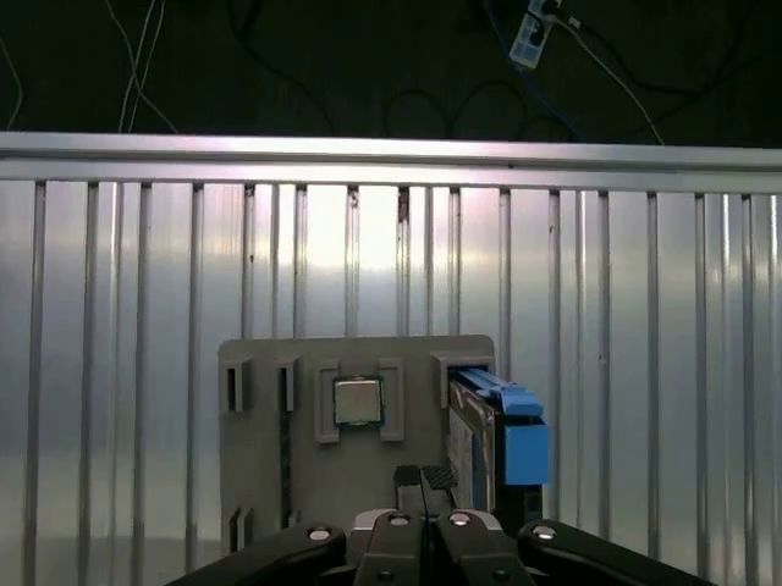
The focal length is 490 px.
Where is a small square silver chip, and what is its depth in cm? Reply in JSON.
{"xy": [357, 396], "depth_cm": 35.2}
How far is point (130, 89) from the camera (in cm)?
120.1
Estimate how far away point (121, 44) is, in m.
1.204
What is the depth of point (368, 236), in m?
0.377
